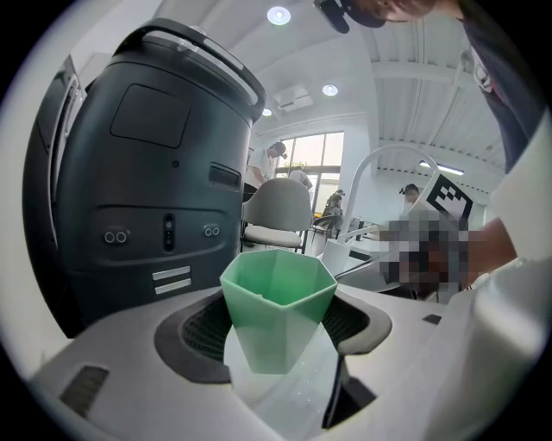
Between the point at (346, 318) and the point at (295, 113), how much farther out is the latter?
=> Close to 469.7 centimeters.
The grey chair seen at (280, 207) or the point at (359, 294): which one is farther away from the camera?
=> The more distant is the grey chair seen at (280, 207).
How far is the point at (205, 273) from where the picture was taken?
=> It's 34.5 centimeters away.
